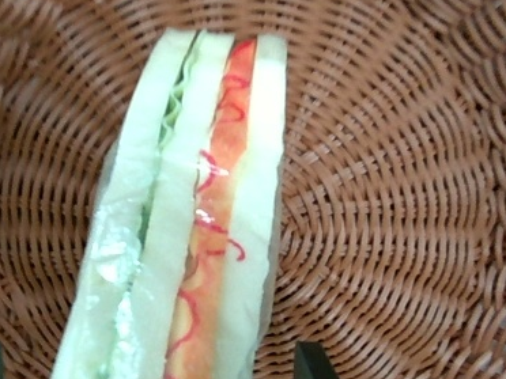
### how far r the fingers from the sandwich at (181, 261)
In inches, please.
1.6 inches

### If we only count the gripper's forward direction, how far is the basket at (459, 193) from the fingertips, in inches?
2.4 inches

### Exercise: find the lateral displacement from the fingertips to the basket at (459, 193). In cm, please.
Right 12.3 centimeters

